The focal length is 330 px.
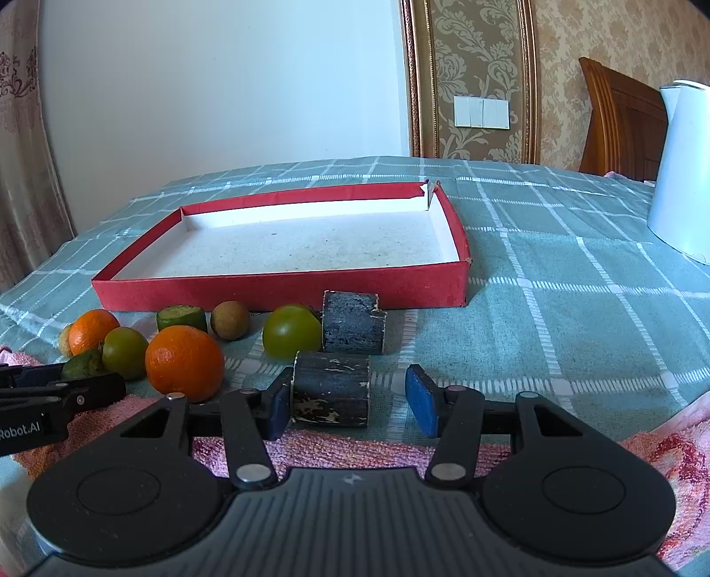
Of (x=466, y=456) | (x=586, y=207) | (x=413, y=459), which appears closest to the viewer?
(x=466, y=456)

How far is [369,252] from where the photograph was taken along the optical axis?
29.4 centimetres

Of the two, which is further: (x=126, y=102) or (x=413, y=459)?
(x=126, y=102)

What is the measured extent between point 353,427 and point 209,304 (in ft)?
0.47

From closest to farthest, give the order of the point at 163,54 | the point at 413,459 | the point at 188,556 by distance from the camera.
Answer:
the point at 188,556, the point at 413,459, the point at 163,54

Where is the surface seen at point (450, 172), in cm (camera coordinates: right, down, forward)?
(17.0, -21.4, 53.1)

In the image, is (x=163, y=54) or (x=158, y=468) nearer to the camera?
(x=158, y=468)

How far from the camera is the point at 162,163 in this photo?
86.9 cm

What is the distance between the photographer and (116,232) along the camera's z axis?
0.45 meters

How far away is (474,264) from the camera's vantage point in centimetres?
26.4

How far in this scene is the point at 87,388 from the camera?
0.14m

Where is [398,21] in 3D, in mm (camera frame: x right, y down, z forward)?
(125, -740, 663)

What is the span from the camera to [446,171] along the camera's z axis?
21.02 inches

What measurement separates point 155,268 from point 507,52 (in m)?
1.00

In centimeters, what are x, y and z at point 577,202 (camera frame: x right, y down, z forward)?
(33.8, -14.0, 40.0)

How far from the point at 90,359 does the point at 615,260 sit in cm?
44.6

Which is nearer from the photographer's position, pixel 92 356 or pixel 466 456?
pixel 466 456

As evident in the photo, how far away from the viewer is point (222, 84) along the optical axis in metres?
0.76

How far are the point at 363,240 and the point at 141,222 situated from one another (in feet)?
1.32

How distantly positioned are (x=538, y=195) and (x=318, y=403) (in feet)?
1.46

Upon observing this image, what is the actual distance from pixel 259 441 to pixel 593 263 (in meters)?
0.32

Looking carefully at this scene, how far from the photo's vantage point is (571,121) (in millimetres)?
827

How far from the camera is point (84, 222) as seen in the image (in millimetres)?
913
